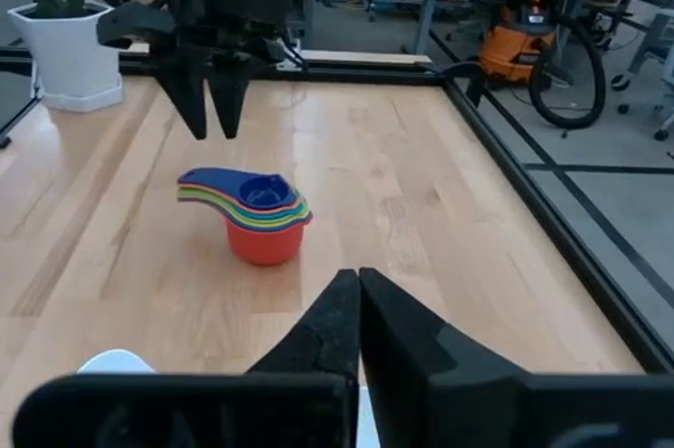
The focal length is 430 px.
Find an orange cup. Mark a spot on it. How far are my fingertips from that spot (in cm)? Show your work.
Where the fingertips would meet: pixel (352, 282), depth ≈ 10.9 cm
Orange cup: pixel (262, 248), depth ≈ 41.8 cm
Forward = object depth - fingertip depth = 41.8 - 10.9 = 30.9 cm
Right of the fingertips ≈ -5.9 cm
Down from the fingertips ≈ 1.9 cm
Total distance = √(forward² + right² + down²) = √(30.9² + (-5.9)² + 1.9²) = 31.5 cm
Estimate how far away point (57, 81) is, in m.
0.650
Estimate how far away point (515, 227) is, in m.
0.517
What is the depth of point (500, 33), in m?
3.082
